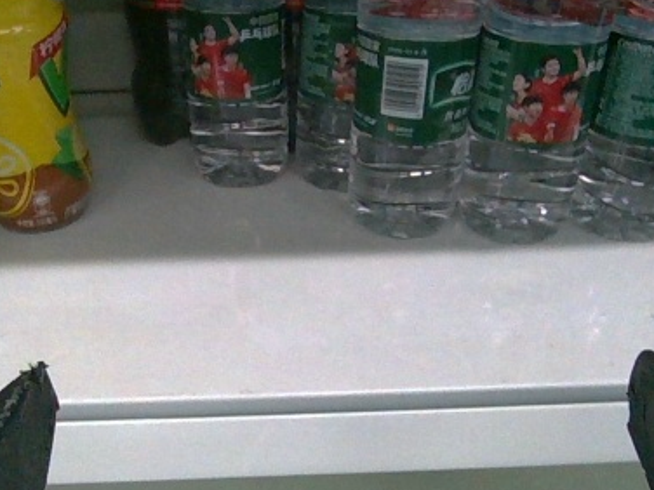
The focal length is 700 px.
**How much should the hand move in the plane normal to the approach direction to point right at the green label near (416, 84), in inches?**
The alignment correction needed for the green label near (416, 84) in the tool frame is 2.6 in to the right and 1.6 in down.

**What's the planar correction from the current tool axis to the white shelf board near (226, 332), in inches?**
Move the gripper 1.2 in to the left and 5.4 in down.

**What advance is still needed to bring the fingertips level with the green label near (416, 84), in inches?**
10.5 in more.

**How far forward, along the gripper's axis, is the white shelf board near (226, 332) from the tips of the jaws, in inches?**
7.4 in forward.

